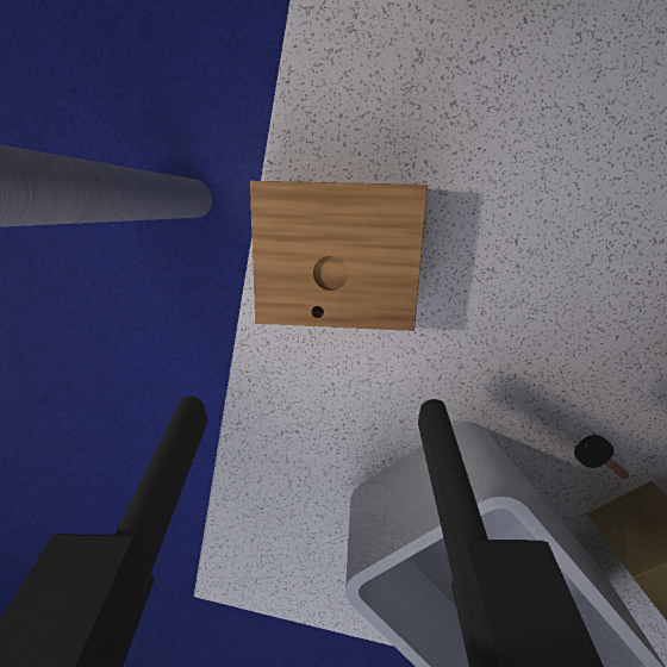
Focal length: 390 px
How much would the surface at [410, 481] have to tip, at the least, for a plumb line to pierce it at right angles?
90°
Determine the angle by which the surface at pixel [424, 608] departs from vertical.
0°
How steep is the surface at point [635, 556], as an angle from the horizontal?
90°
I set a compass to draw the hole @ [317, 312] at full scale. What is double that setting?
0.008 metres
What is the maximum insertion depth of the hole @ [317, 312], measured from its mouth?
0.013 metres
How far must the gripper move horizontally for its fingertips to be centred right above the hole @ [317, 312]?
0.014 metres
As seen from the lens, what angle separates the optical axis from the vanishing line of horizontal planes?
72°
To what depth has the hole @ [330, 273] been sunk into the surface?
0.005 metres
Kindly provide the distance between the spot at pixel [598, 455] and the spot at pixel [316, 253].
0.252 metres
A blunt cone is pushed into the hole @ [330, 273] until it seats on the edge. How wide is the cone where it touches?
0.020 metres
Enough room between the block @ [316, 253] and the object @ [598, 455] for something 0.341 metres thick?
No
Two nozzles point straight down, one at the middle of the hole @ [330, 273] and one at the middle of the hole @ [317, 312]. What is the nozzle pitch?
0.024 metres
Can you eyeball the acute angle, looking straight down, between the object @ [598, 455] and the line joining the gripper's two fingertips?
36°
